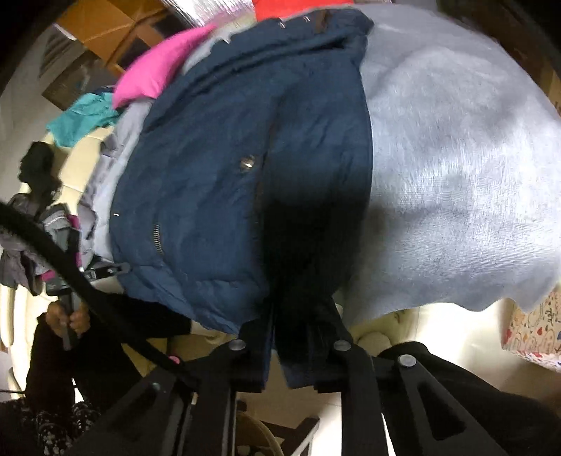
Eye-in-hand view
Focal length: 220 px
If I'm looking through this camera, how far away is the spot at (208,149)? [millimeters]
About 179 millimeters
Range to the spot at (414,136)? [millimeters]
About 101 millimeters
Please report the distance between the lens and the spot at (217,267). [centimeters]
About 16.2 centimeters
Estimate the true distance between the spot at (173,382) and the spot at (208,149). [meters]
About 0.188 meters
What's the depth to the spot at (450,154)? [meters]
About 0.089 meters
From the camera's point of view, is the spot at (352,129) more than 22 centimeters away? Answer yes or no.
No
